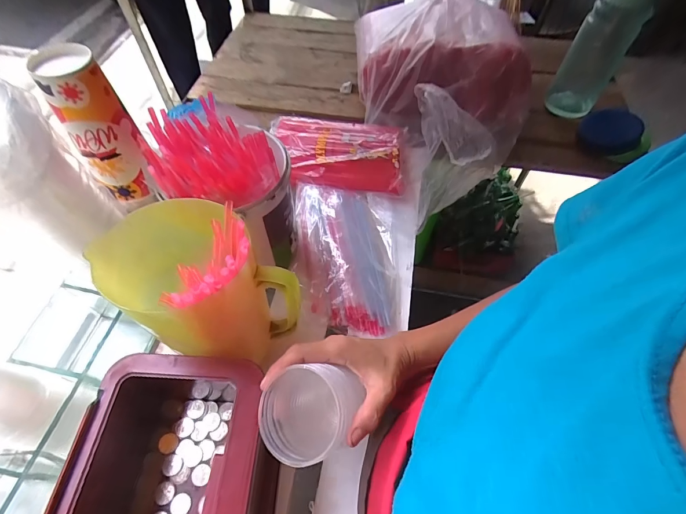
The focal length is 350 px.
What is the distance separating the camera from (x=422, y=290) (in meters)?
1.281

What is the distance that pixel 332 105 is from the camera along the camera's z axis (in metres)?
0.883

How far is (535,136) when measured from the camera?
78.2 cm

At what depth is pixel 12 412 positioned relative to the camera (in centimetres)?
37.4

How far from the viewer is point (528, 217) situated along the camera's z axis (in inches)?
65.89

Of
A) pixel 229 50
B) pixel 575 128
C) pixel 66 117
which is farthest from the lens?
pixel 229 50

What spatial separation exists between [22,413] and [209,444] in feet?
0.654

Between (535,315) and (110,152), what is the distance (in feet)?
1.561

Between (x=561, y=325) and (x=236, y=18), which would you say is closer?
(x=561, y=325)

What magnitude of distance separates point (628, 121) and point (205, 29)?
1.951m

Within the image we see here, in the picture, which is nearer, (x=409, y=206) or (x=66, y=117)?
(x=66, y=117)

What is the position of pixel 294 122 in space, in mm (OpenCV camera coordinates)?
(-104, -286, 750)

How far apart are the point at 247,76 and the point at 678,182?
102.7 cm

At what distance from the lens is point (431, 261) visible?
1.240m

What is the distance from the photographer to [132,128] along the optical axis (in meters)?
0.436

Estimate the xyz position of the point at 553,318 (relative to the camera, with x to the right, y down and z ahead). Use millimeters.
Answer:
(118, 35, 198)

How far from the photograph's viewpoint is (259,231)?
460 millimetres

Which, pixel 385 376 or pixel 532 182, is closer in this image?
pixel 385 376

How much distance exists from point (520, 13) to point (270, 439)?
109.59 inches

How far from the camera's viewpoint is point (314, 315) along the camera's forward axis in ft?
1.804

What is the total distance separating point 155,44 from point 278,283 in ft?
6.063

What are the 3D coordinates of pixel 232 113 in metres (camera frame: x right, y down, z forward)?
(-0.260, -0.338, 0.828)

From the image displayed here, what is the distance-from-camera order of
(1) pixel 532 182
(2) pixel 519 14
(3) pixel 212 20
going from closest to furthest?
1. (1) pixel 532 182
2. (3) pixel 212 20
3. (2) pixel 519 14
